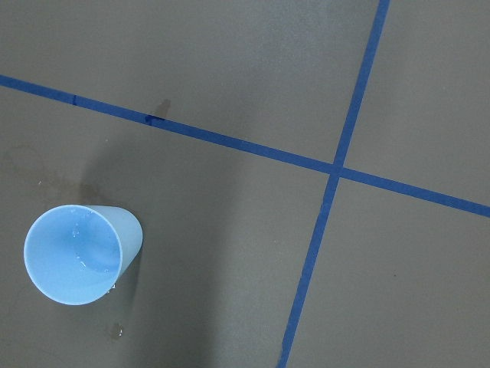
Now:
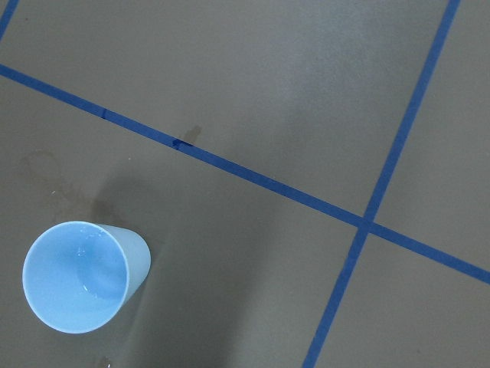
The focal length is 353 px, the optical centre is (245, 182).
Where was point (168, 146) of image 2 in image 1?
[142, 123]
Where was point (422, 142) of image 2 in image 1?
[380, 85]
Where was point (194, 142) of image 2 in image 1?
[165, 115]
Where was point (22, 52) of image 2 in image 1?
out of view
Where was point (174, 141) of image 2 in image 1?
[146, 117]
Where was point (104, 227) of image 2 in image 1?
[92, 207]
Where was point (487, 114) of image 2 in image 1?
[438, 50]
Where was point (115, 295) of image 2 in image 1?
[114, 268]
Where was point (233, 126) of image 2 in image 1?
[200, 94]
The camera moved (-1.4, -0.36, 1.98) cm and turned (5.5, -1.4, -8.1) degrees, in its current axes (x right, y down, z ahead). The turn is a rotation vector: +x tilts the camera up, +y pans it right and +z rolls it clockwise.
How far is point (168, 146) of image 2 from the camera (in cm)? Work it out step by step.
Same point in image 1: (142, 123)
Lens distortion: small
With the camera's turn undone = (142, 123) rotated by (-5.5, 1.4, 8.1) degrees = (159, 145)
Shift in x = 159 - 168 = -9 px, too small to triangulate
Estimated depth ≈ 33.2 cm
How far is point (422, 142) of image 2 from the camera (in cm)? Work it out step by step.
Same point in image 1: (380, 85)
Lens distortion: small
With the camera's turn undone = (380, 85) rotated by (-5.5, 1.4, 8.1) degrees = (397, 140)
Shift in x = 397 - 422 = -25 px
Pixels from centre = 397 - 245 = 152 px
Depth = (focal length · move right - pixels from centre · move ahead) / shift = (353 · (-1.4) - 152 · 1.98) / (-25) = (-494.2 - 300.96) / (-25) = -795.16 / (-25) = 31.8 cm
